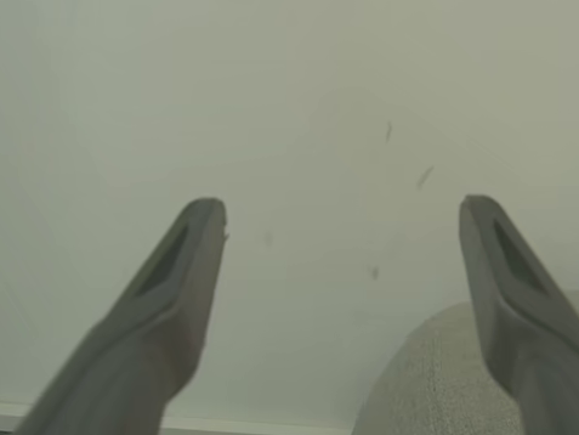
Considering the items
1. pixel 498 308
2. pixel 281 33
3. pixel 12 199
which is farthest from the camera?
pixel 12 199

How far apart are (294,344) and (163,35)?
0.928 feet

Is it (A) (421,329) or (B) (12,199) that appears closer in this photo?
(A) (421,329)

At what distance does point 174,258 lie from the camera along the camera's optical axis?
0.10 metres

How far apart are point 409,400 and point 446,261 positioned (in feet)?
0.66

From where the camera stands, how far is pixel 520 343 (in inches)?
3.05

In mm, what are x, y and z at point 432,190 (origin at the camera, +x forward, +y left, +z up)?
(458, -114, 22)

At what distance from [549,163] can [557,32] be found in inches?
3.95

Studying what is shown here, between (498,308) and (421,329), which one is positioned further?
(421,329)

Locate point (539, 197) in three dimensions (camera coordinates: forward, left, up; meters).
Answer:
(0.448, -0.200, 0.016)

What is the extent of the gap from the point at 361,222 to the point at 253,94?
13.4 centimetres

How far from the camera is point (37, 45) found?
0.45m

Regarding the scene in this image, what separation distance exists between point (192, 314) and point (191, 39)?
37.5 centimetres

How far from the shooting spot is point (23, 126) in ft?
1.57

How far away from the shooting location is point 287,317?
0.52 m

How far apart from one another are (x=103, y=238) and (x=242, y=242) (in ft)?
0.38

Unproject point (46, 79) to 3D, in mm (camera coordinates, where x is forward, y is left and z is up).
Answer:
(461, 182, 104)

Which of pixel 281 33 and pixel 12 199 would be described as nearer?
pixel 281 33

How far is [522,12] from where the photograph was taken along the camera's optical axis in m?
0.39

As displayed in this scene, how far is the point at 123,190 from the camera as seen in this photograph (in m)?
0.49

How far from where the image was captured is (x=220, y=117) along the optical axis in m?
0.46

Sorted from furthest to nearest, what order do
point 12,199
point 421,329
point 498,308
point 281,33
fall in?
point 12,199
point 281,33
point 421,329
point 498,308

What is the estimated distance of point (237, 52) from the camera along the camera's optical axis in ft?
1.42
